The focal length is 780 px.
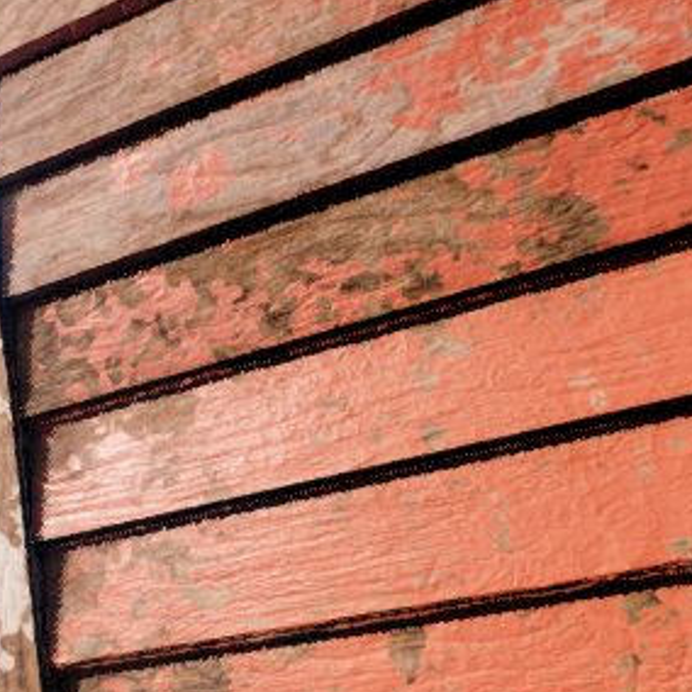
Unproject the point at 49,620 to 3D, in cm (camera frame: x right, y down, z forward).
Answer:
(-50, 47, 129)

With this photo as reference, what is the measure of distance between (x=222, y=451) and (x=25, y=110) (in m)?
0.73

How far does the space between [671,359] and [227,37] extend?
863mm

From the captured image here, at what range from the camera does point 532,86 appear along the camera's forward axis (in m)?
1.15

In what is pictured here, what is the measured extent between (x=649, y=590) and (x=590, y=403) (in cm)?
26

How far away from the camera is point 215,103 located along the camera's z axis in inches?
53.7

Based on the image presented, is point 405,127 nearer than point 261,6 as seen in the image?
Yes

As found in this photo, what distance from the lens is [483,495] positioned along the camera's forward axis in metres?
1.07

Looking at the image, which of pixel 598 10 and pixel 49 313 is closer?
pixel 598 10

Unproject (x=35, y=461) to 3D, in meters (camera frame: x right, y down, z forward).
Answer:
(-0.53, 0.21, 1.37)

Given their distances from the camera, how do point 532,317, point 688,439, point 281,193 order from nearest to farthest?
point 688,439 → point 532,317 → point 281,193

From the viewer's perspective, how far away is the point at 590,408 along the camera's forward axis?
3.36 ft

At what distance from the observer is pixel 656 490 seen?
0.98 m

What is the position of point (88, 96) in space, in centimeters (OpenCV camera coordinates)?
(-43, -40, 146)

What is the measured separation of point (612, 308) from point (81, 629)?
97 cm

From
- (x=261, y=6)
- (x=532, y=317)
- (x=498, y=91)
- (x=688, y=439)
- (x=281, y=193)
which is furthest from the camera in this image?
(x=261, y=6)

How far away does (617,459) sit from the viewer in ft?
3.32

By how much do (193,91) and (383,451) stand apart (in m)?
0.67

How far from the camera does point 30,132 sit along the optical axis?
1.49 metres

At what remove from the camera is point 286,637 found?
113 cm

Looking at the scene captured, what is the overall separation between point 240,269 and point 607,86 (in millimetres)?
593

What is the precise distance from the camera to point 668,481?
977mm

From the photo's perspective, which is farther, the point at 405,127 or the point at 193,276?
the point at 193,276
